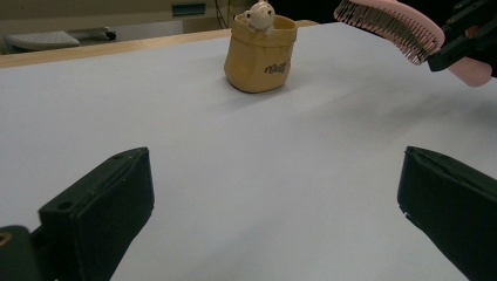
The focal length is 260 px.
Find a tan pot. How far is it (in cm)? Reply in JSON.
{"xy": [259, 52], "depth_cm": 28.6}
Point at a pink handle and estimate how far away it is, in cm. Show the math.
Position in the image: (471, 70)
Endpoints: (466, 83), (474, 60)
Apparent size = √((474 − 466)² + (83 − 60)²) = 24 px
Actual size ≈ 2.8 cm
Depth = focal length × actual size / apparent size = 260 × 2.8 / 24 = 30.3 cm
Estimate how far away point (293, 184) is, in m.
0.213
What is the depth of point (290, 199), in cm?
20.0
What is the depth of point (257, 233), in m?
0.174
